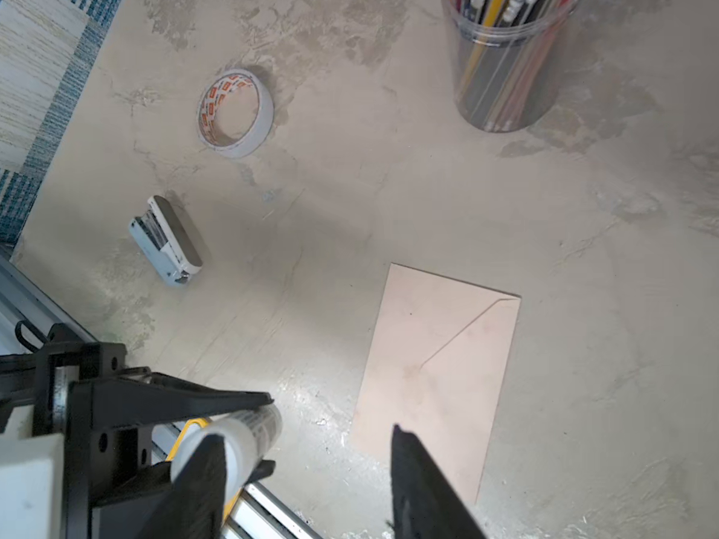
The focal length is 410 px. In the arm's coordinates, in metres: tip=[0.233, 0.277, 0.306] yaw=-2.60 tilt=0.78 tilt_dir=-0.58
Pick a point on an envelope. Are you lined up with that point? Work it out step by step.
Envelope: at (438, 353)
Going straight down, the gripper lands at: (436, 362)
Offset right in the picture ≈ 0.003 m
Offset up in the picture ≈ 0.007 m
Picture right, in the arm's axes = (cos(yaw), sin(yaw)) = (cos(-2.60), sin(-2.60)) = (-0.857, -0.516)
Picture up, in the arm's axes = (-sin(yaw), cos(yaw)) = (0.516, -0.857)
Move = offset right × picture right + offset up × picture up = 0.003 × (-0.857, -0.516) + 0.007 × (0.516, -0.857) = (0.001, -0.008) m
Target = tip + move = (0.233, 0.277) + (0.001, -0.008) = (0.234, 0.269) m
Distance to move = √(0.001² + (-0.008)²) = 0.008 m
Lined up (within 0.02 m)? 0.008 < 0.02, so yes
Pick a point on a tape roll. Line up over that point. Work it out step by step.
Tape roll: at (233, 79)
Going straight down, the gripper lands at: (436, 362)
Offset right in the picture ≈ -0.203 m
Offset up in the picture ≈ 0.290 m
Picture right, in the arm's axes = (cos(yaw), sin(yaw)) = (cos(-2.60), sin(-2.60)) = (-0.857, -0.516)
Picture up, in the arm's axes = (-sin(yaw), cos(yaw)) = (0.516, -0.857)
Move = offset right × picture right + offset up × picture up = -0.203 × (-0.857, -0.516) + 0.290 × (0.516, -0.857) = (0.324, -0.144) m
Target = tip + move = (0.233, 0.277) + (0.324, -0.144) = (0.557, 0.133) m
Distance to move = √(0.324² + (-0.144)²) = 0.355 m
Lined up already (within 0.02 m)? 0.355 ≥ 0.02, so no
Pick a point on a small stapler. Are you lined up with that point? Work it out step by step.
Small stapler: at (156, 230)
Going straight down, the gripper lands at: (436, 362)
Offset right in the picture ≈ -0.295 m
Offset up in the picture ≈ 0.130 m
Picture right, in the arm's axes = (cos(yaw), sin(yaw)) = (cos(-2.60), sin(-2.60)) = (-0.857, -0.516)
Picture up, in the arm's axes = (-sin(yaw), cos(yaw)) = (0.516, -0.857)
Move = offset right × picture right + offset up × picture up = -0.295 × (-0.857, -0.516) + 0.130 × (0.516, -0.857) = (0.320, 0.041) m
Target = tip + move = (0.233, 0.277) + (0.320, 0.041) = (0.553, 0.318) m
Distance to move = √(0.320² + 0.041²) = 0.323 m
Lined up (within 0.02 m)? 0.323 ≥ 0.02, so no
